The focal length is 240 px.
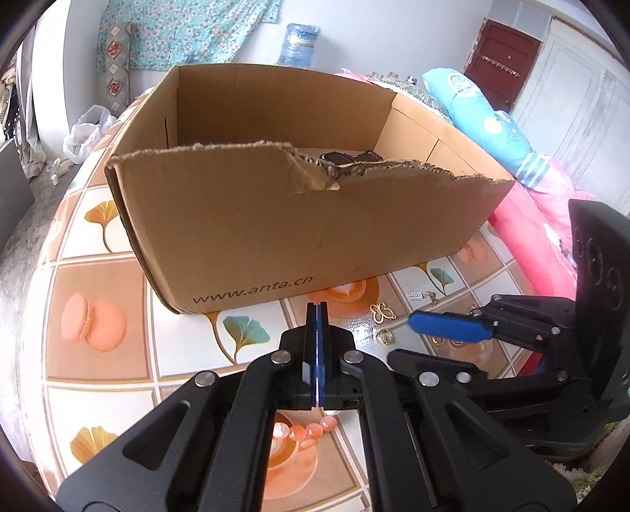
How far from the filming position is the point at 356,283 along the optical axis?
19.1 centimetres

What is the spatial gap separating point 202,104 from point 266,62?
1.857 metres

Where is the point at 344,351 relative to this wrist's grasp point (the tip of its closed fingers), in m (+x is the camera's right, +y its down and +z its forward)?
(0.010, 0.002, -0.047)

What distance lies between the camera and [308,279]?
15.5 centimetres

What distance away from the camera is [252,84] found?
22.0 centimetres

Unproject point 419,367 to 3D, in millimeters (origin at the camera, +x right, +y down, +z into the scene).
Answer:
(58, 66, 117)

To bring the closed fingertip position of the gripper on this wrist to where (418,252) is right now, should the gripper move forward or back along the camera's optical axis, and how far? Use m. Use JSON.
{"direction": "forward", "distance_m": 0.064}

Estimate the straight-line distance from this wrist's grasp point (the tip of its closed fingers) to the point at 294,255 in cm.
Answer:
3.5

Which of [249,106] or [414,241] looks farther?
[249,106]

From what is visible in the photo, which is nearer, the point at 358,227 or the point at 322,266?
the point at 358,227

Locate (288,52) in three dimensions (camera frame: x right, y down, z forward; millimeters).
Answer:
(-212, -1460, 1331)

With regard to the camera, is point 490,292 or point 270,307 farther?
point 490,292

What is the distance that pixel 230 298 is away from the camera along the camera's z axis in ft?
0.451

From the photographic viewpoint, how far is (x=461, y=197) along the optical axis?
0.145m

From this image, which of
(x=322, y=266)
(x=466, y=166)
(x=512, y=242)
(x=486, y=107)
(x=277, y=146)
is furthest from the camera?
(x=486, y=107)

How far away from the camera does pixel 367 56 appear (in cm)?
164.2

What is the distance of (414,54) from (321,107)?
8.175 ft

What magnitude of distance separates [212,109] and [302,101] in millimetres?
110

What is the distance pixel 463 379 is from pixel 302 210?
114mm

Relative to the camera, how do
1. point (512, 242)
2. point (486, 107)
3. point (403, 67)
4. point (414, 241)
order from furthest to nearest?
1. point (403, 67)
2. point (486, 107)
3. point (512, 242)
4. point (414, 241)

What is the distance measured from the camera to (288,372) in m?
0.076

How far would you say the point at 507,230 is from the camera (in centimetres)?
31.4

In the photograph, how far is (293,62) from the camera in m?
1.391

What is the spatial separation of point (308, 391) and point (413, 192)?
105 mm

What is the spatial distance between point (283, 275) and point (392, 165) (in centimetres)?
8.4

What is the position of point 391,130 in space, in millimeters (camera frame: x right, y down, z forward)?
(112, -179, 319)

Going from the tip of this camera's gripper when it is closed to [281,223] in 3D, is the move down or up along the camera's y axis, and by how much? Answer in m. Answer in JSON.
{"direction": "up", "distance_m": 0.046}
